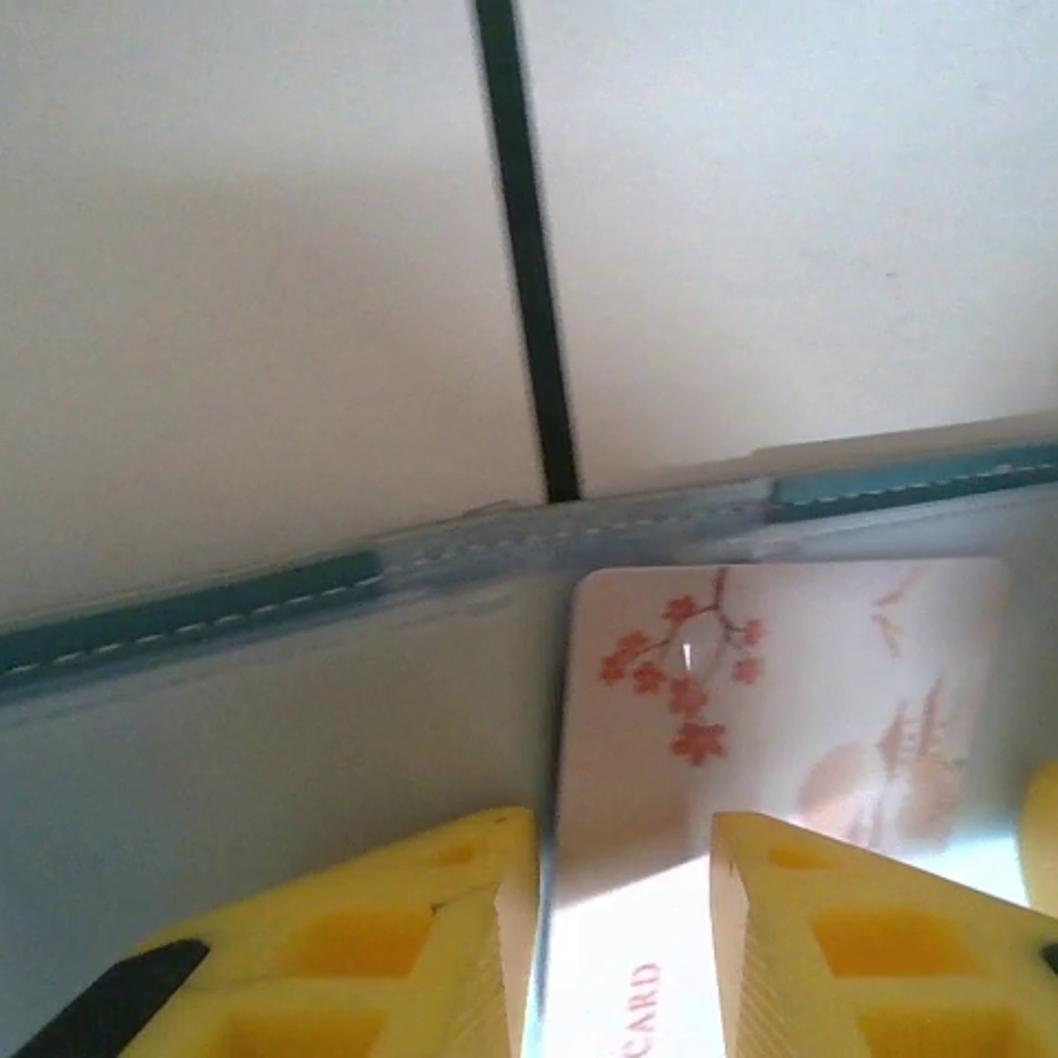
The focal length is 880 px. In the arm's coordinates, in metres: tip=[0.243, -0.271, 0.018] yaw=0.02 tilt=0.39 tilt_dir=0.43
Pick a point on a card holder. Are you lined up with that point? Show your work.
Card holder: pixel (131, 765)
Going straight down, the gripper lands at: (614, 839)
Gap right in the picture ≈ -0.047 m
Gap up in the picture ≈ 0.014 m
Picture right, in the arm's axes = (cos(yaw), sin(yaw)) = (cos(0.02), sin(0.02)) = (1.000, 0.020)
Picture up, in the arm's axes = (-sin(yaw), cos(yaw)) = (-0.020, 1.000)
Move = gap right × picture right + gap up × picture up = -0.047 × (1.000, 0.020) + 0.014 × (-0.020, 1.000) = (-0.047, 0.013) m
Goal = tip + move = (0.243, -0.271) + (-0.047, 0.013) = (0.196, -0.258) m
Length of the move = √((-0.047)² + 0.013²) = 0.049 m
Lined up (within 0.02 m)? 0.049 ≥ 0.02, so no
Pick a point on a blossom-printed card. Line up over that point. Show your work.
Blossom-printed card: pixel (801, 693)
Going straight down, the gripper lands at: (614, 839)
Gap right in the picture ≈ 0.023 m
Gap up in the picture ≈ 0.014 m
Picture right, in the arm's axes = (cos(yaw), sin(yaw)) = (cos(0.02), sin(0.02)) = (1.000, 0.020)
Picture up, in the arm's axes = (-sin(yaw), cos(yaw)) = (-0.020, 1.000)
Move = gap right × picture right + gap up × picture up = 0.023 × (1.000, 0.020) + 0.014 × (-0.020, 1.000) = (0.023, 0.014) m
Goal = tip + move = (0.243, -0.271) + (0.023, 0.014) = (0.266, -0.257) m
Length of the move = √(0.023² + 0.014²) = 0.027 m
Already lined up (within 0.02 m)? 0.027 ≥ 0.02, so no
